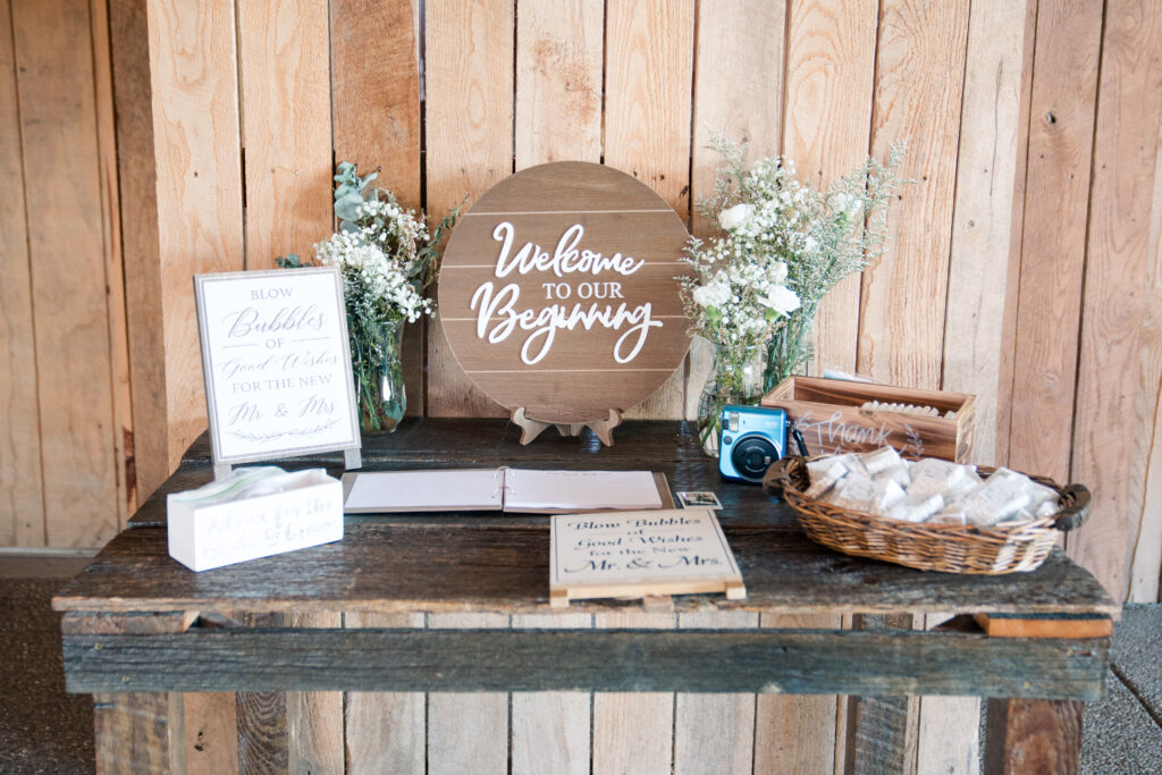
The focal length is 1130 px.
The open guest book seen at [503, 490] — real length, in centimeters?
about 45.5 centimeters
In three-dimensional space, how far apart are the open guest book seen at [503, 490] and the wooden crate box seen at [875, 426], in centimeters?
about 53.0 centimeters
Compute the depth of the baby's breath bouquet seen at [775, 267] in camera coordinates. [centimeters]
about 165.4 centimeters
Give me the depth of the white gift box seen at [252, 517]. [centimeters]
about 137.4 centimeters
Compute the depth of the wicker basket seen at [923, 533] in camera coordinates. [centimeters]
about 132.2 centimeters
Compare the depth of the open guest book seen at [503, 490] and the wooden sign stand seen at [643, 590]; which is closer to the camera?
the wooden sign stand
